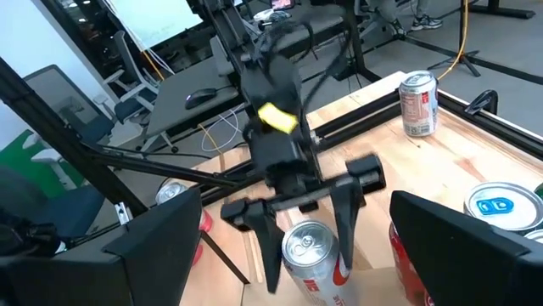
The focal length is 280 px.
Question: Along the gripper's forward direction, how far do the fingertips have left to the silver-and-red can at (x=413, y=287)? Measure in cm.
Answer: 12.2cm

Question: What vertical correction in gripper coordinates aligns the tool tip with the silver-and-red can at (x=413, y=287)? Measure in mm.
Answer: 175mm down

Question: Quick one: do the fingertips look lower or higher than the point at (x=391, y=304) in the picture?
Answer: Higher

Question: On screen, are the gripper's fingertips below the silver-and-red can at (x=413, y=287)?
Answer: No

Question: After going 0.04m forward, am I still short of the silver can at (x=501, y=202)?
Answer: Yes

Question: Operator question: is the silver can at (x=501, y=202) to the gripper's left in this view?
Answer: No

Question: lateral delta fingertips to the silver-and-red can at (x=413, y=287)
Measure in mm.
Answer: 131mm to the right

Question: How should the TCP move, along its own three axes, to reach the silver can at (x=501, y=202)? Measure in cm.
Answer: 17.6cm to the right / 6.3cm down / 10.3cm forward

